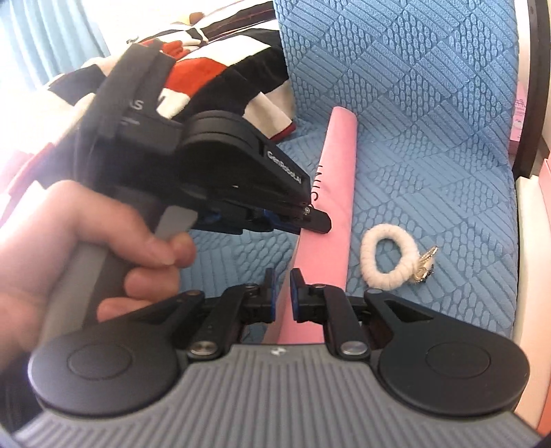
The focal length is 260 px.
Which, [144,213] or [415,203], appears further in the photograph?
[415,203]

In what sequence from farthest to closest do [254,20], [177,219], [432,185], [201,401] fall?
1. [254,20]
2. [432,185]
3. [177,219]
4. [201,401]

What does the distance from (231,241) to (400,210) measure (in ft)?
0.599

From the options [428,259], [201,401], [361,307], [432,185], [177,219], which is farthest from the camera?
[432,185]

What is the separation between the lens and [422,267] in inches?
7.11

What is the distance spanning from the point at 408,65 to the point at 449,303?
10.39 inches

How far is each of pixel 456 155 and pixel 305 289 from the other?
0.947 ft

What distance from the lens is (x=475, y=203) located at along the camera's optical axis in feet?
0.703

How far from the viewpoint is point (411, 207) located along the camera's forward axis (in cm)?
23.7

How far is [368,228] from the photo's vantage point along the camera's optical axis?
23.5 centimetres

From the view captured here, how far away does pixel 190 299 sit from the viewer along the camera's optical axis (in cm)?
8.2

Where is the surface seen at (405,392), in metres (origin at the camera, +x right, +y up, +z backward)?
(0.026, -0.036, -0.039)

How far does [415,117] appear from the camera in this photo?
0.904ft

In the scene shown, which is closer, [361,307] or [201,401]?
[201,401]

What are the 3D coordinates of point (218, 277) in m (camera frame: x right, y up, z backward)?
(-0.061, -0.061, -0.249)

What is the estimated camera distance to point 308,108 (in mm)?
369

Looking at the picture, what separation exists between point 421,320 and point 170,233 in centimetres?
12.1

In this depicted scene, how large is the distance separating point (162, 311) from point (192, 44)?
61.4cm

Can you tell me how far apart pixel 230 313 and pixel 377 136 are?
32.9 centimetres

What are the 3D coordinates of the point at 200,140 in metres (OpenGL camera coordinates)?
(-0.030, 0.029, -0.092)

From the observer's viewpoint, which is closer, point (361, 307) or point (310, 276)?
point (361, 307)

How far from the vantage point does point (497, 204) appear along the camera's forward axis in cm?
20.4

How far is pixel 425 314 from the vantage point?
68 mm
